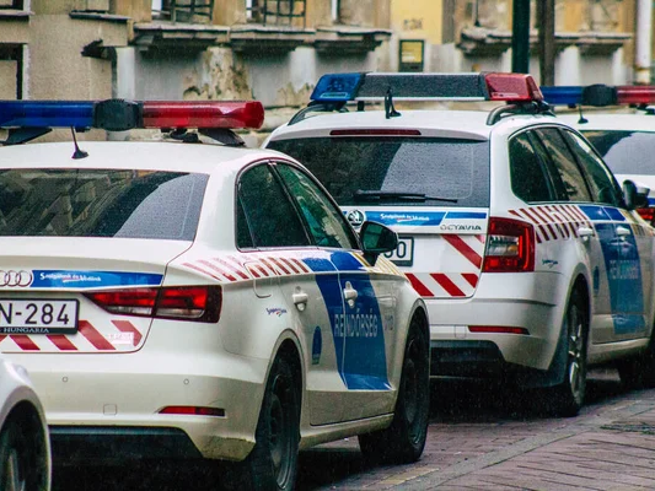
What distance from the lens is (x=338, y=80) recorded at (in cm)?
2136

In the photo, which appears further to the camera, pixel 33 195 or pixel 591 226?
pixel 591 226

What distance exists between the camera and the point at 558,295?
19.6 m

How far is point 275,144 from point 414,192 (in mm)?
1202

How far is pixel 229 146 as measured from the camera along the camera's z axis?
49.4ft

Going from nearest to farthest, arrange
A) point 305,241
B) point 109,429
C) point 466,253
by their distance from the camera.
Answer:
point 109,429 → point 305,241 → point 466,253

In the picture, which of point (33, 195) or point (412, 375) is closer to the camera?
point (33, 195)

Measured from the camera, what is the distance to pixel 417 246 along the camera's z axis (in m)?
18.9

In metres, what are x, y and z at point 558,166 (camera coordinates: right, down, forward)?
(1.30, -0.45, 20.95)

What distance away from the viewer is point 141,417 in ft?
40.3

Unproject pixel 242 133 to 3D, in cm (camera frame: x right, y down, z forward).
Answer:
(-81, -108, 3562)

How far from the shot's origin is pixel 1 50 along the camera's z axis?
29.0m

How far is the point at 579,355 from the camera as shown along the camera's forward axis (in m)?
20.8

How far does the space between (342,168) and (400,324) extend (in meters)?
3.04

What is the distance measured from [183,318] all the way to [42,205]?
1267mm

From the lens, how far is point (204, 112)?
49.2ft

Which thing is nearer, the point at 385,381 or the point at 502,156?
the point at 385,381

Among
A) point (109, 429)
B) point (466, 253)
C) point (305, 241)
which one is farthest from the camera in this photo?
point (466, 253)

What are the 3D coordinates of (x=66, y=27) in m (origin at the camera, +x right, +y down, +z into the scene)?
(-2.09, -1.75, 29.81)

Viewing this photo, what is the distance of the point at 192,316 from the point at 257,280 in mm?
756

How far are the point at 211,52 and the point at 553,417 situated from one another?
15.4 m

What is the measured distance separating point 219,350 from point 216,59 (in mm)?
23148

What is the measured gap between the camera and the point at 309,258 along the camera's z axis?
14.6 meters
